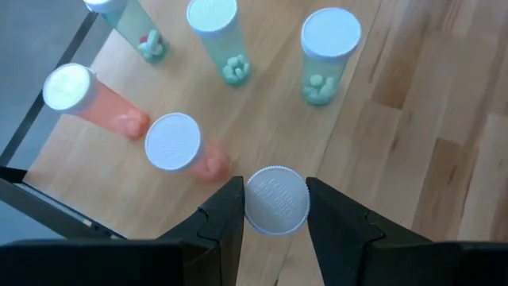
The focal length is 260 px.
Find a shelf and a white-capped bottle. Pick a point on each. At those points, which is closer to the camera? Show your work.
Shelf: at (373, 126), depth ~ 30.5 cm
White-capped bottle: at (276, 201), depth ~ 9.8 cm
Depths: 9.8 < 30.5
Closer to the camera: white-capped bottle
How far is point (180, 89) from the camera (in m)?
0.188
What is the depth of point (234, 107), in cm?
17.6
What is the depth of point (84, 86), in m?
0.130
